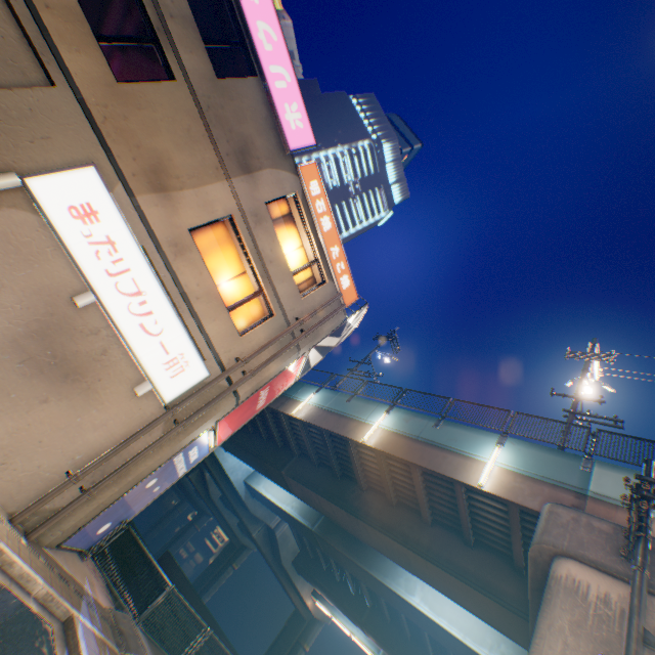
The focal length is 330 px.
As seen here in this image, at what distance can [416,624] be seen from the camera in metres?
22.6

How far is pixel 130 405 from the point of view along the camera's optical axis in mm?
8844

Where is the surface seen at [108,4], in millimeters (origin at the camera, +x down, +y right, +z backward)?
(-8581, -5807, -8703)

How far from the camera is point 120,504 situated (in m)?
9.38

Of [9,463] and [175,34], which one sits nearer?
[9,463]

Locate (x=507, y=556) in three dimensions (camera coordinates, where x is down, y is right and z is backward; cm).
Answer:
(830, 652, -1189)

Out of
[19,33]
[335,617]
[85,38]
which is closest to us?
[19,33]

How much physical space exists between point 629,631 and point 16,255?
44.3 ft

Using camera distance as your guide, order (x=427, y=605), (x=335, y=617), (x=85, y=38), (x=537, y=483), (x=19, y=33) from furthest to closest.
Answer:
(x=335, y=617) → (x=427, y=605) → (x=537, y=483) → (x=85, y=38) → (x=19, y=33)

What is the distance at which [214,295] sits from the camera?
1034cm

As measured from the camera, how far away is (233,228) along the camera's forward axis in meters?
11.0

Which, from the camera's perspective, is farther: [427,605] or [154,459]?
[427,605]

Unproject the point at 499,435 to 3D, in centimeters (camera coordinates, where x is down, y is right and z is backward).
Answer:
(409, 653, -1240)

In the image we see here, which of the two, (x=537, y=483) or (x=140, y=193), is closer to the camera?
(x=140, y=193)

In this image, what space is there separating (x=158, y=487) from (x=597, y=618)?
474 inches

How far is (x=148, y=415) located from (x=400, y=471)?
10165mm

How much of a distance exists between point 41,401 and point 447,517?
13992mm

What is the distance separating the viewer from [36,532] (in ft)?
24.1

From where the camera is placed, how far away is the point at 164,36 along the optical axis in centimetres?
896

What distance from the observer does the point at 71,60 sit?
7.62m

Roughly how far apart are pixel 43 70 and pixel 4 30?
80cm

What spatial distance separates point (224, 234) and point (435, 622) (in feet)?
64.0

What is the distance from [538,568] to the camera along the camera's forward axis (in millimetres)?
8484
